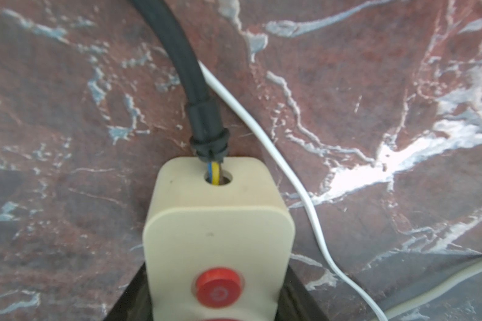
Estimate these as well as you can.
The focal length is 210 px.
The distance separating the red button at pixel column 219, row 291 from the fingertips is 29 mm.
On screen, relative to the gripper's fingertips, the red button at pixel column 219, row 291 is lower.
